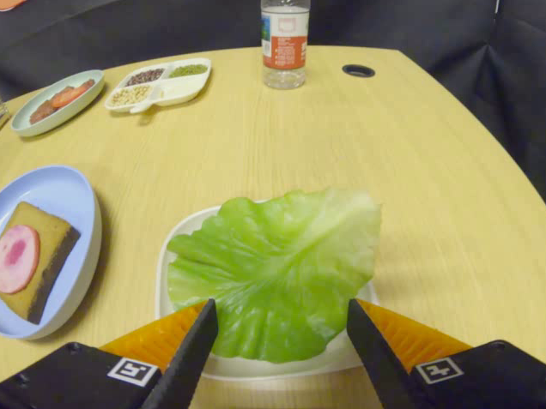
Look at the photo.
the depth at the surface at x=472, y=102, in inches? Answer: 24.3 inches
Compare the depth of the bottle at x=285, y=22 and the plate at x=56, y=198; which is closer to the camera? Answer: The plate
Depth comparison between the worktop at x=421, y=168 and the divided dish at x=160, y=84: which is farther? Answer: The divided dish
I need the actual distance from the leaf at x=276, y=271 to the bottle at x=285, y=22, not the on-screen one. Use inches. Answer: 12.6 inches
Please determine whether the surface at x=132, y=22 is closer to the camera than the leaf at x=276, y=271. Answer: No
